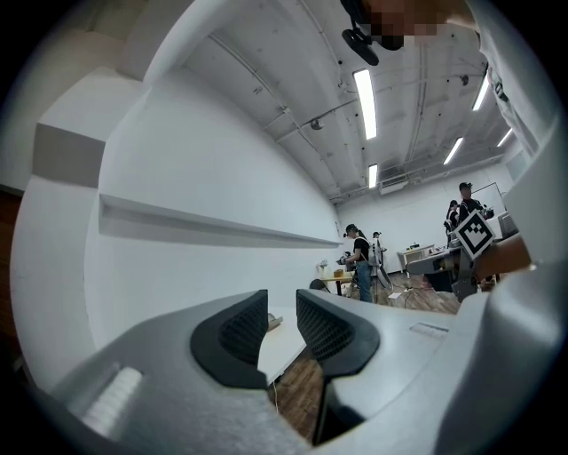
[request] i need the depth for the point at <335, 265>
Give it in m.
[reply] approx. 3.56 meters
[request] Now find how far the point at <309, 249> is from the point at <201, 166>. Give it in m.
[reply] approx. 2.05 meters
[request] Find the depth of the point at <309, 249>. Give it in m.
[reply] approx. 2.35 meters
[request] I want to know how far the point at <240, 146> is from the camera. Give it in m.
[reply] approx. 1.25 meters
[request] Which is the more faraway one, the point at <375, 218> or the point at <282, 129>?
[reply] the point at <375, 218>
